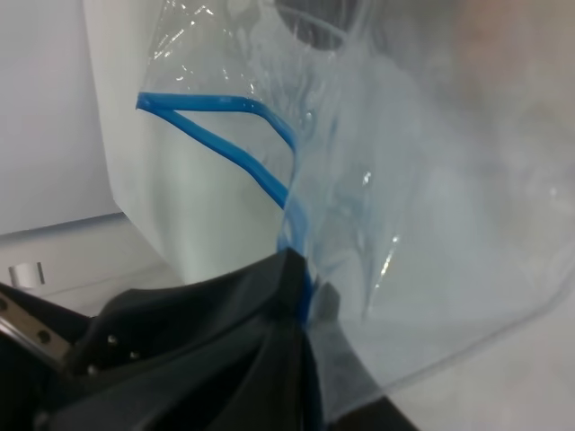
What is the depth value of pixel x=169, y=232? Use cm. 64.2 cm
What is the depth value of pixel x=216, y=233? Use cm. 51.1 cm
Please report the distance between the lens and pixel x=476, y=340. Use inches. 10.1 in
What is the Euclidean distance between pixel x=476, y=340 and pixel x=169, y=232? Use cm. 45.0 cm
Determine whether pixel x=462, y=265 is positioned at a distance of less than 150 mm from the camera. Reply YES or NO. NO
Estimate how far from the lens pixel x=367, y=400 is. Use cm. 8.4 cm
